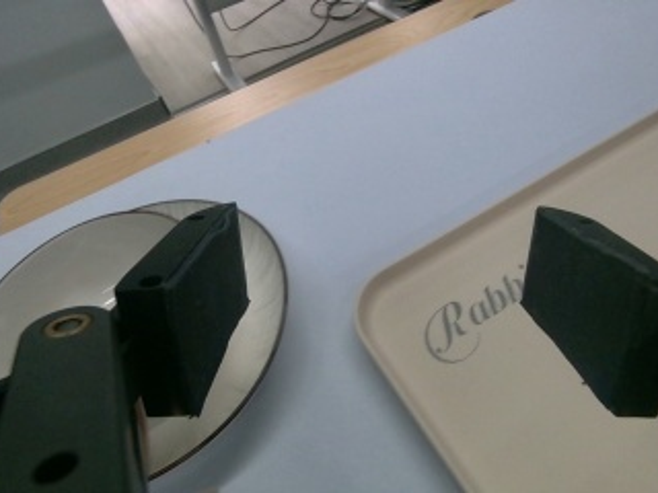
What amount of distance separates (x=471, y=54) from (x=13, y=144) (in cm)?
165.3

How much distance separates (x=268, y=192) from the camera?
0.348m

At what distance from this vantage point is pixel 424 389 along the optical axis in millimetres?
223

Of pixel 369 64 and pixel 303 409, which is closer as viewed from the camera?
pixel 303 409

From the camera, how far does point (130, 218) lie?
24.1 centimetres

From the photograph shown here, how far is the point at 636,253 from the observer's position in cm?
8.0

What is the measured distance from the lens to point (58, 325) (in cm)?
7.6

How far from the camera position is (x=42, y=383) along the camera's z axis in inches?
2.47

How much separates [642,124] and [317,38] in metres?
1.957

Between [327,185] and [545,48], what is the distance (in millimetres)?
254

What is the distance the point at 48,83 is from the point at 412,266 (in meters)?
1.656

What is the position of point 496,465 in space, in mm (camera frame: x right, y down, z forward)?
(75, 98, 195)

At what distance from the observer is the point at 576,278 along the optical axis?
0.089 metres

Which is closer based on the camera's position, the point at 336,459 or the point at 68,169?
the point at 336,459

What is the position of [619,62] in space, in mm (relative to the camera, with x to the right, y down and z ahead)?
(251, -159, 367)

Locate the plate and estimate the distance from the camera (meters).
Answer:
[264,278], 0.270 meters

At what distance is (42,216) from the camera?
0.419 metres

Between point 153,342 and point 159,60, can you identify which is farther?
point 159,60
